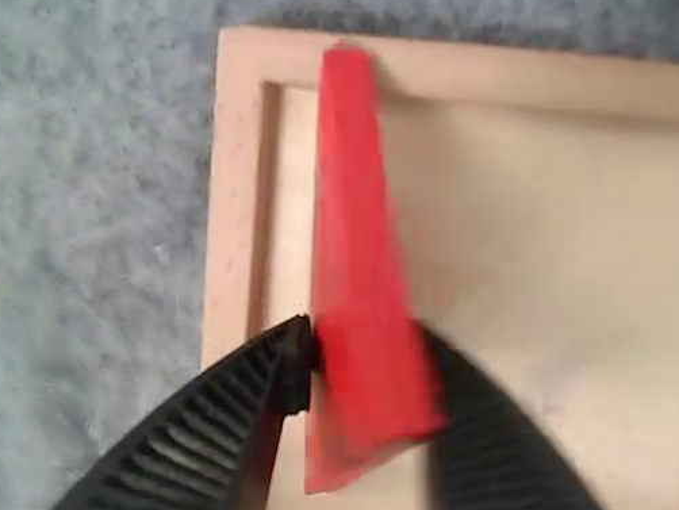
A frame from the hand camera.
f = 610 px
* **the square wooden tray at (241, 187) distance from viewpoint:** 13cm.
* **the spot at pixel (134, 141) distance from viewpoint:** 14cm.
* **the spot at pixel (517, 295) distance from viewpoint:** 13cm.
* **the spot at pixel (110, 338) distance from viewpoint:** 15cm.
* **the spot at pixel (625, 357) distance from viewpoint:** 12cm.
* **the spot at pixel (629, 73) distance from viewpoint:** 11cm.
